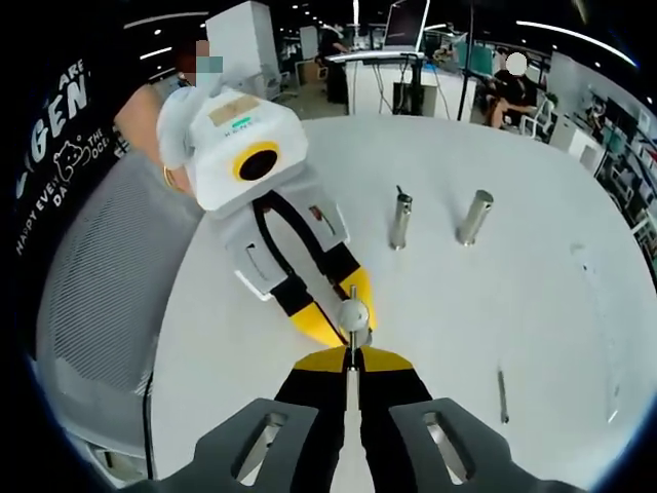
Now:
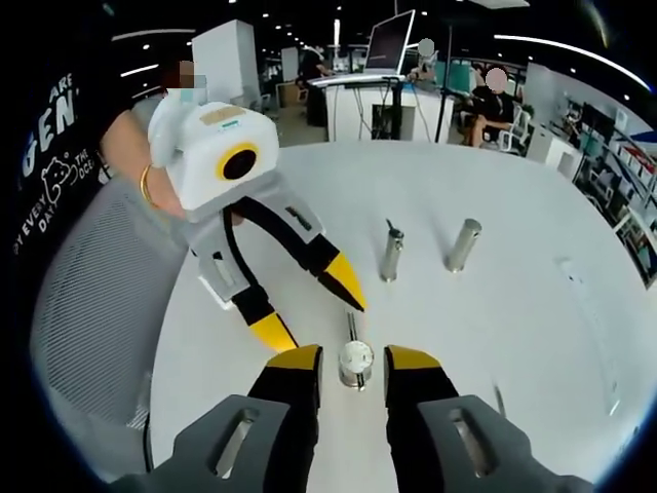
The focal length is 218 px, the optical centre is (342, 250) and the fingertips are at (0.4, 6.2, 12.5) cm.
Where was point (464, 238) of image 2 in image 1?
[476, 210]
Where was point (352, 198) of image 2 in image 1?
[366, 167]
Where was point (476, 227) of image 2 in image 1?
[488, 199]
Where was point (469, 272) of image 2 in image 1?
[480, 246]
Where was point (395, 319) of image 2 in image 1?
[401, 289]
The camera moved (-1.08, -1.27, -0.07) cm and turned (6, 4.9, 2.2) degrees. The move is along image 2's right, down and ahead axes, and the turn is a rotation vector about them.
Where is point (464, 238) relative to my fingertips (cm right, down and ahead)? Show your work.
In image 1: (476, 210)
Lens distortion: too large to triangulate
Depth by eye ≈ 19.5 cm
Right of the camera ≈ 12.2 cm
Down from the camera ≈ -1.2 cm
Offset = (right, down, depth) - fingertips = (12.2, -1.2, 19.5) - (0.4, 6.2, 12.5) = (11.8, -7.4, 7.0) cm
Between the fingers? no
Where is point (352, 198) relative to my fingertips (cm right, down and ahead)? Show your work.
In image 1: (366, 167)
Lens distortion: small
With the camera's turn undone = (366, 167) rotated by (-6, -4.9, -2.2) degrees = (344, 192)
Parallax in x = 344 - 352 = -8 px, too small to triangulate
Depth by eye ≈ 32.5 cm
Right of the camera = (x - centre x) * depth / focal length = (352 - 342) * 32.5 / 218 = 1.5 cm
Down from the camera = (y - centre y) * depth / focal length = (198 - 250) * 32.5 / 218 = -7.8 cm
Offset = (right, down, depth) - fingertips = (1.5, -7.8, 32.5) - (0.4, 6.2, 12.5) = (1.1, -14.0, 20.0) cm
Between the fingers? no
